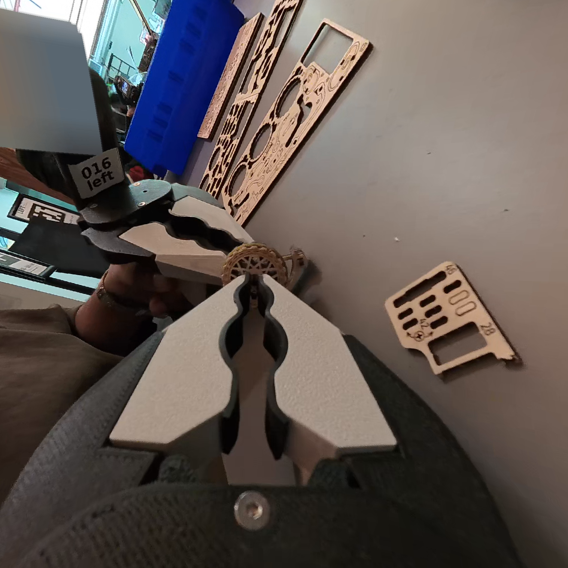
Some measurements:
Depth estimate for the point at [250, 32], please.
42.5 centimetres

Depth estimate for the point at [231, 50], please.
50.7 centimetres

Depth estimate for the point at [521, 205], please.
10.4 centimetres

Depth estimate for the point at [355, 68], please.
20.5 centimetres

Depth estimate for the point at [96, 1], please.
455.0 centimetres

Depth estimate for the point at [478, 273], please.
10.7 centimetres

